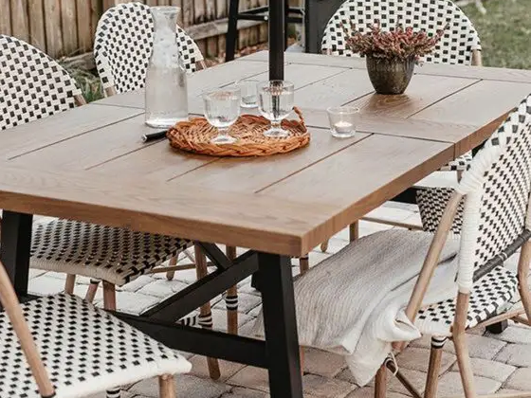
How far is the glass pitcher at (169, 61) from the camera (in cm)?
312.5
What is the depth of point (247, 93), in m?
3.428
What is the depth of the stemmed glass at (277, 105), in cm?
313.3
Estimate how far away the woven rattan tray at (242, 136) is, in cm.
296.5
